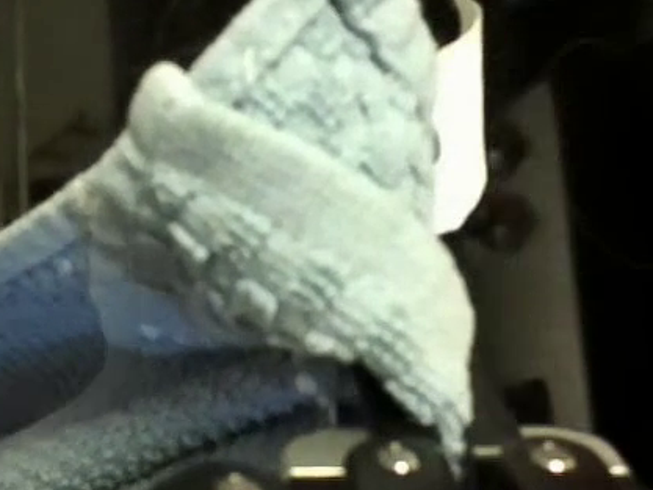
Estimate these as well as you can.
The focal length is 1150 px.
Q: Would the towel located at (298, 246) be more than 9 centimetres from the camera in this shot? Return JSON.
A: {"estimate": true}
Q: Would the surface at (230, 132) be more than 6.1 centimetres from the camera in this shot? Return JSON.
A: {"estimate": true}
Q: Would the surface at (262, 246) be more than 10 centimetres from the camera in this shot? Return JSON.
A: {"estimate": true}
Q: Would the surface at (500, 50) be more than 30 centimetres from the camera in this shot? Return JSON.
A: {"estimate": true}
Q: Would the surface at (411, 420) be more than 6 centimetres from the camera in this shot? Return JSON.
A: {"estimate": true}
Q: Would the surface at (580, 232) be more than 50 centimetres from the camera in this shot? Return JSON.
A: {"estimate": true}
